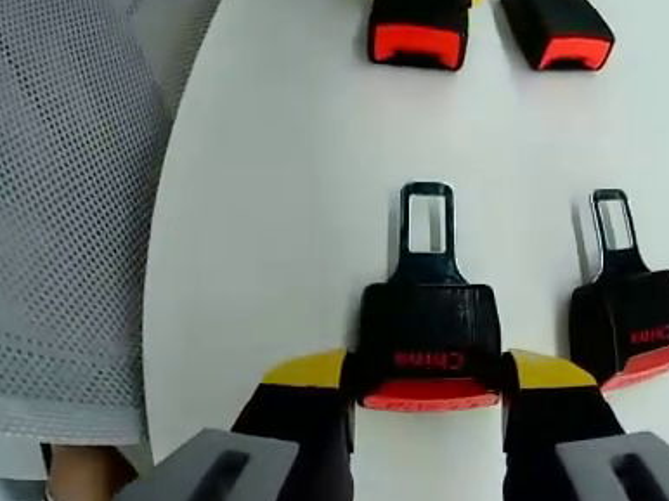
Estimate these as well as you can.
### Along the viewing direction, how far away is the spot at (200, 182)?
170 millimetres, roughly.

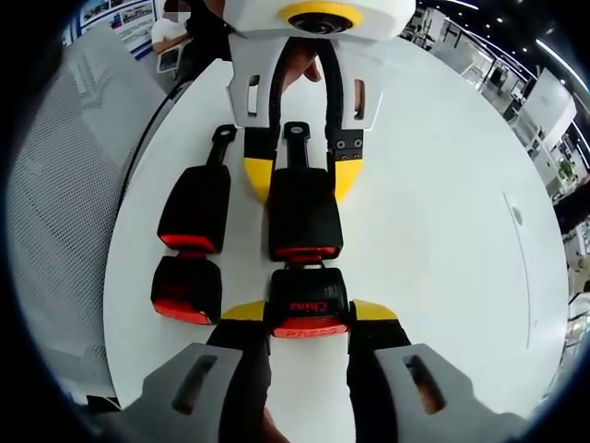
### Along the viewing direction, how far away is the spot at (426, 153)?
206 millimetres, roughly.

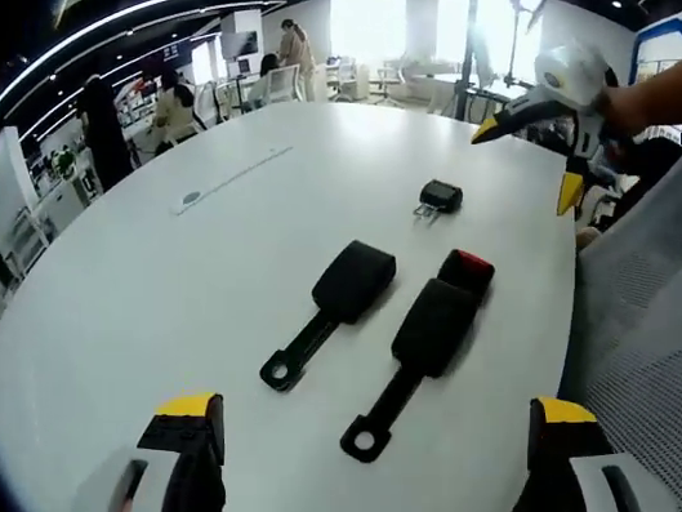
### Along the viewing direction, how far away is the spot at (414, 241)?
292 millimetres, roughly.

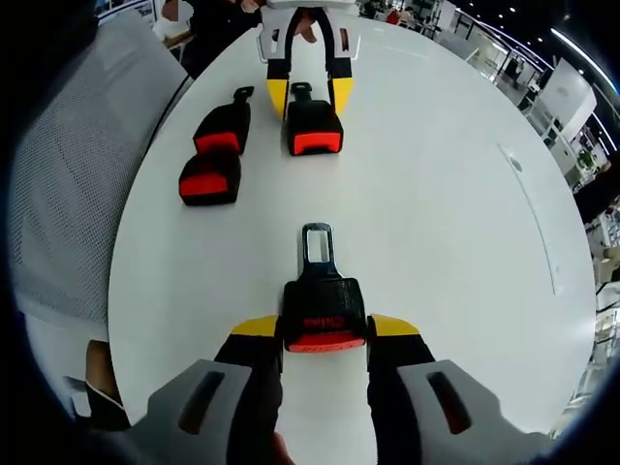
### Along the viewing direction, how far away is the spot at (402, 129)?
222 millimetres, roughly.

